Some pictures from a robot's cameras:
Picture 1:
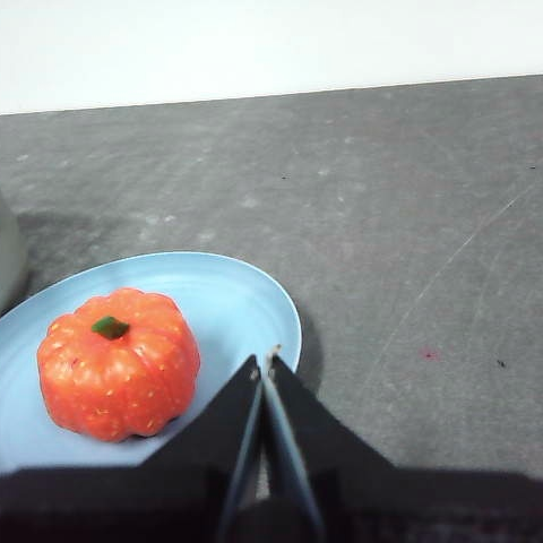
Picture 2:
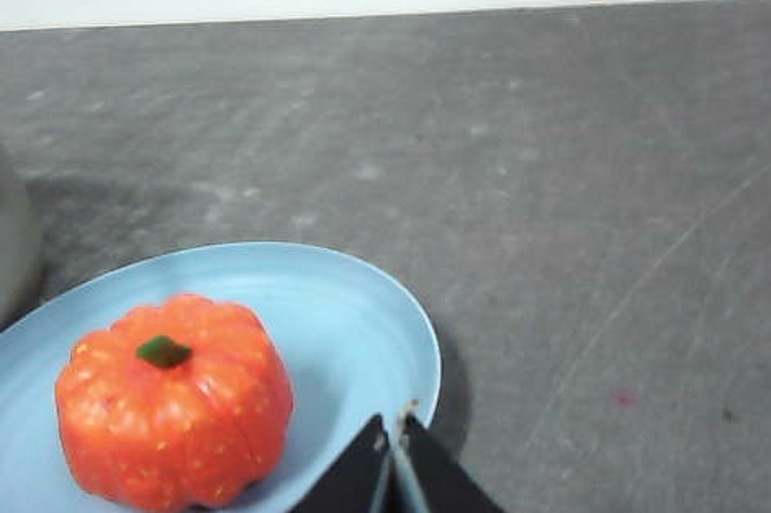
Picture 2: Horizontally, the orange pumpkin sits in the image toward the left.
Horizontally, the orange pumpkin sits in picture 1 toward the left.
